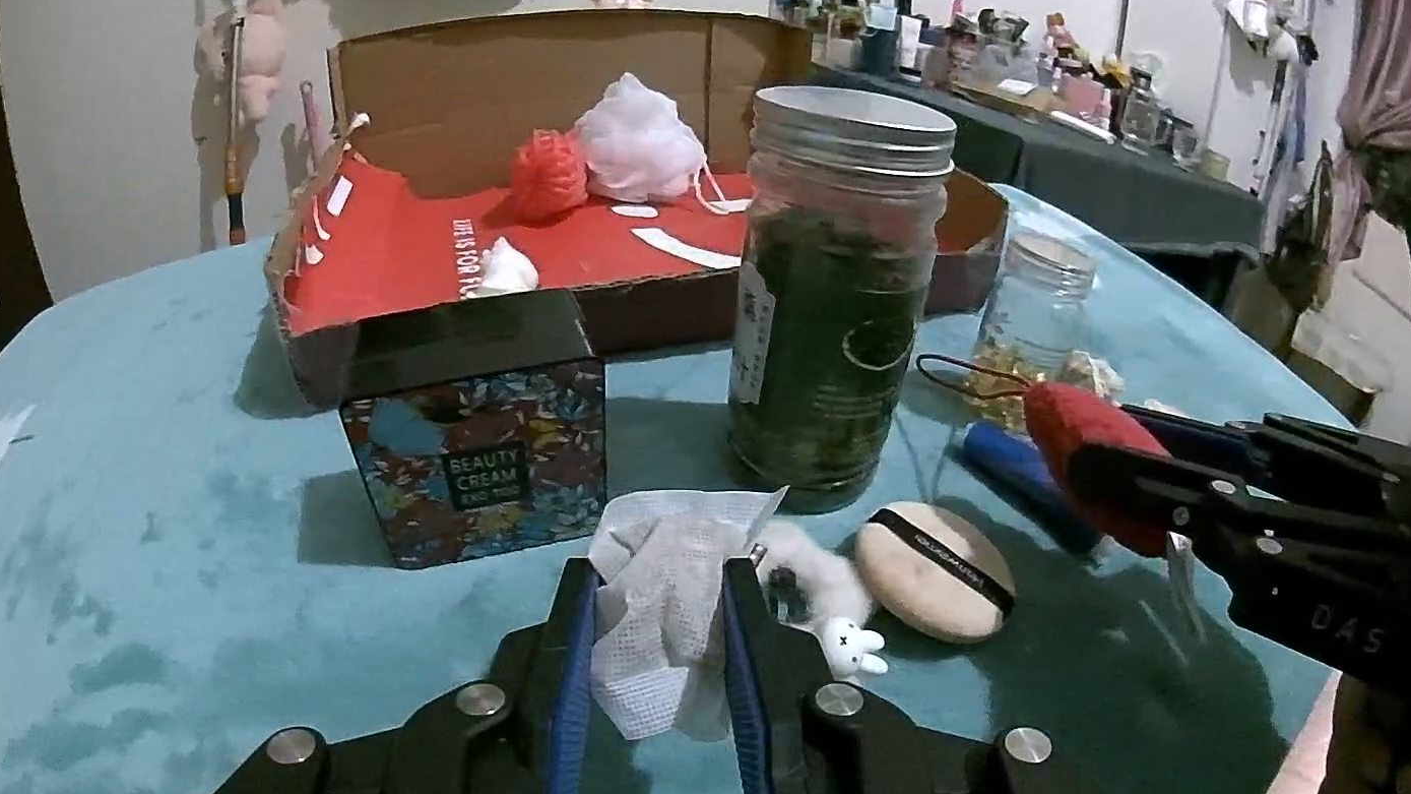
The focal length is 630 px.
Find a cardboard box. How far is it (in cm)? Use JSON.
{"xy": [470, 415], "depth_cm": 15.3}
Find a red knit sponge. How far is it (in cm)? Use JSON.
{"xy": [550, 167], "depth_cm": 36.1}
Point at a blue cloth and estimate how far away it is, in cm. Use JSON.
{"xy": [166, 579], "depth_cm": 16.1}
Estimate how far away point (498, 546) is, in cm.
18.5
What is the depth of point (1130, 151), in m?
0.938
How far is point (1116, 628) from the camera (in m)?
0.159
